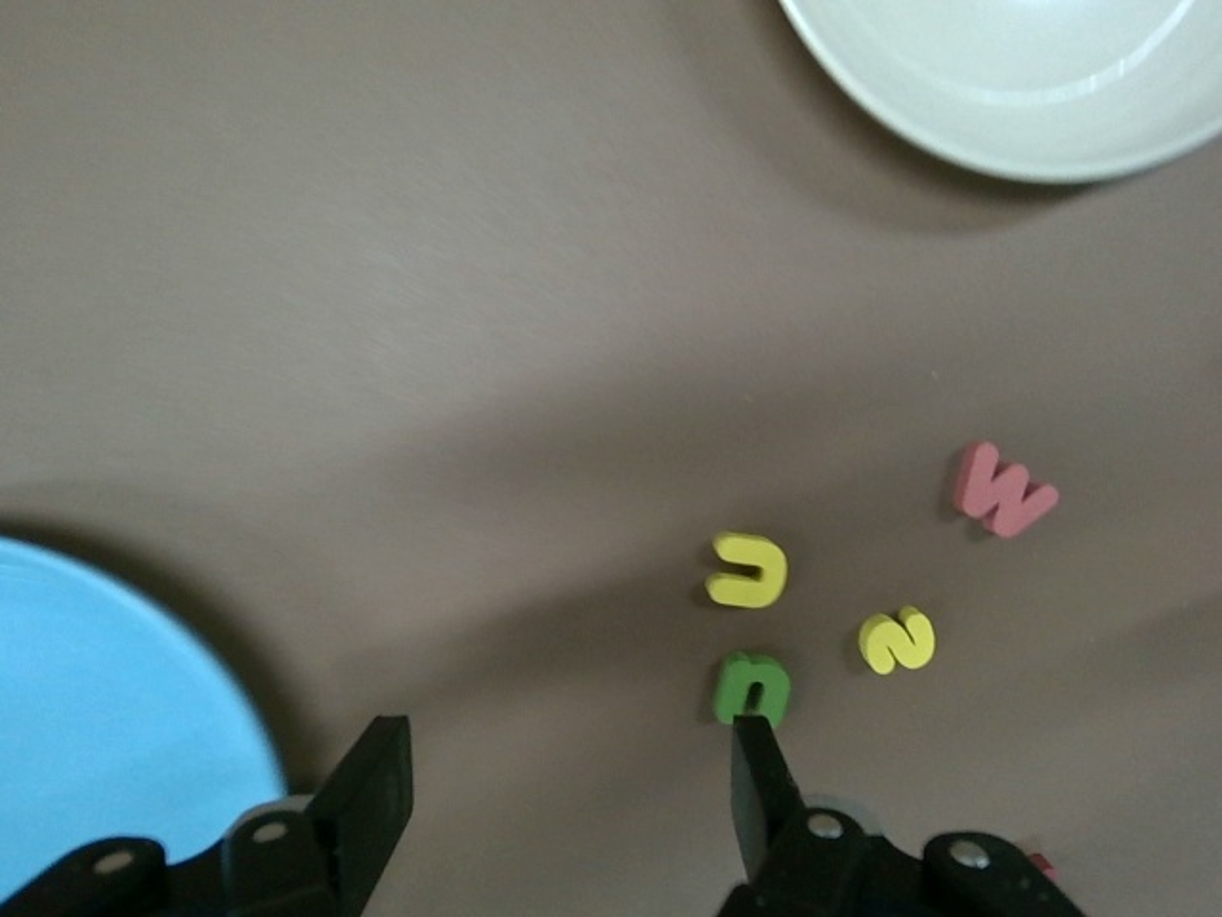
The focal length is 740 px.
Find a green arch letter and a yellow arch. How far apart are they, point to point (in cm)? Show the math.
Green arch letter: pixel (749, 690), depth: about 26.1 cm
Yellow arch: pixel (749, 570), depth: about 25.6 cm
Difference across the image: about 4.3 cm
Depth difference = 26.1 - 25.6 = 0.5 cm
Straight-line distance = sqrt(difference across the image^2 + depth difference^2) = sqrt(4.3^2 + 0.5^2) = 4.3 cm
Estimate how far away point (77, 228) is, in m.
0.22
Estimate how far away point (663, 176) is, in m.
0.23
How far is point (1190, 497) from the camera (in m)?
0.27
